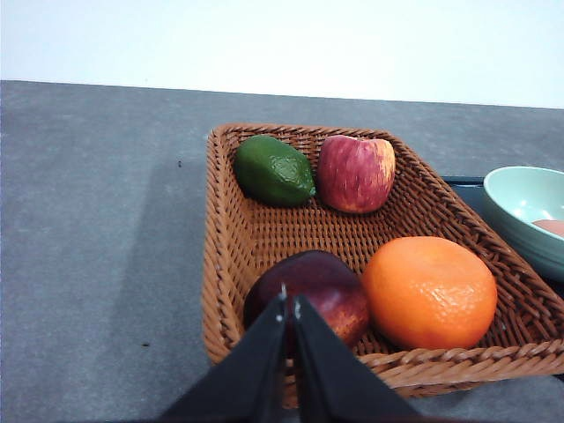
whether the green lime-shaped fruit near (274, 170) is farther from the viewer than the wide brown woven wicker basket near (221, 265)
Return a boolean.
True
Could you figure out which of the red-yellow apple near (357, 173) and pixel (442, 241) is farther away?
The red-yellow apple near (357, 173)
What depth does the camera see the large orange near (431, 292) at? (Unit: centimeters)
21.6 centimeters
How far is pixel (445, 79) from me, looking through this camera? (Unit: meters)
0.756 meters
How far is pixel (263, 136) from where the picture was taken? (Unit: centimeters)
37.4 centimeters
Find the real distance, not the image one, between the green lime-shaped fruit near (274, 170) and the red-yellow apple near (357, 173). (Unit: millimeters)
71 millimeters
